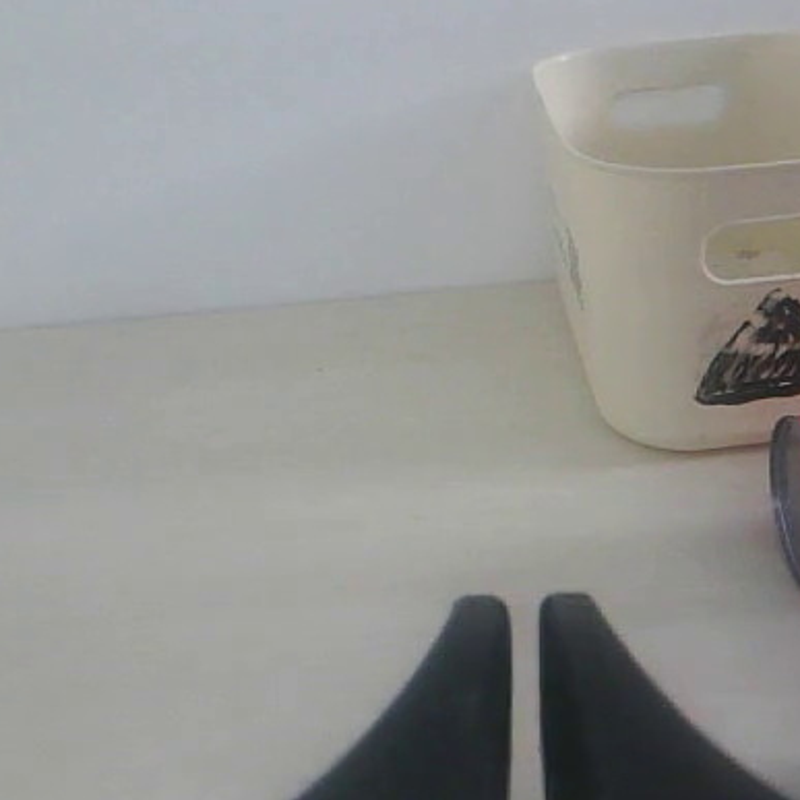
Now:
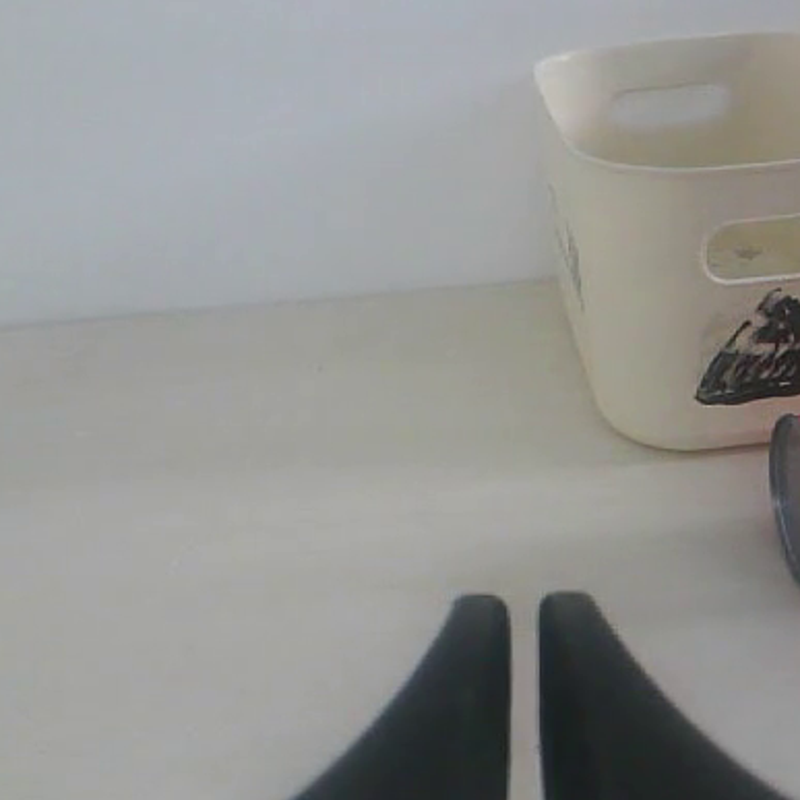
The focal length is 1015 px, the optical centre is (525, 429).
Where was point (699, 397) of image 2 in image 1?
[699, 398]
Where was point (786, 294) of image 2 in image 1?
[786, 294]
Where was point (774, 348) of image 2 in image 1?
[773, 348]
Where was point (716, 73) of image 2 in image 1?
[714, 73]
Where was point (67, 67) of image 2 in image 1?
[65, 69]
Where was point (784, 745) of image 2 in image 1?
[785, 747]
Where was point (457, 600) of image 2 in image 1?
[458, 602]
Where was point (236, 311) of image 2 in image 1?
[236, 312]
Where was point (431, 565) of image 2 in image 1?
[431, 567]
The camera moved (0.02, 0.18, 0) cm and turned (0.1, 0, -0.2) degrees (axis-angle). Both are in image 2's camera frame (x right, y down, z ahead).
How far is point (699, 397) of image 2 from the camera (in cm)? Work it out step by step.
In image 1: (699, 398)
Lens distortion: small
Corrected for the turn = (699, 398) rotated by (-0.1, 0, 0.2) degrees = (699, 400)
Disparity in y = 400 - 397 = 3 px, too small to triangulate
Depth by eye: about 47.4 cm
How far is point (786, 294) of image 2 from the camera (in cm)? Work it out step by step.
In image 1: (786, 294)
Lens distortion: small
Corrected for the turn = (786, 294) rotated by (-0.1, 0, 0.2) degrees = (786, 297)
Disparity in y = 297 - 294 = 3 px, too small to triangulate
Depth by eye: about 44.3 cm
